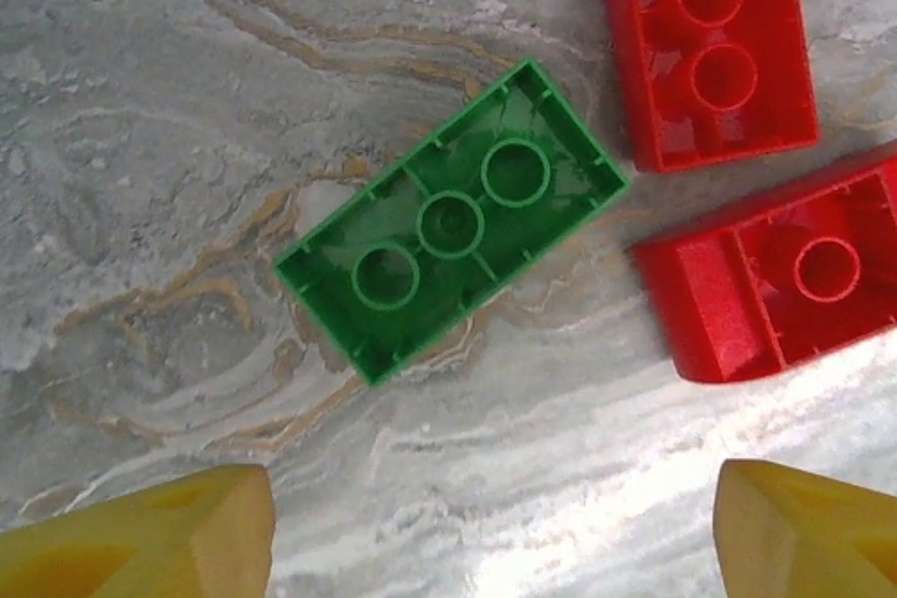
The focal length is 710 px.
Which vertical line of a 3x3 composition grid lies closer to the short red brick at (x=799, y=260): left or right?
Right

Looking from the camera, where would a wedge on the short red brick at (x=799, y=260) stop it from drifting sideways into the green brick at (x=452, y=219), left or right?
Left

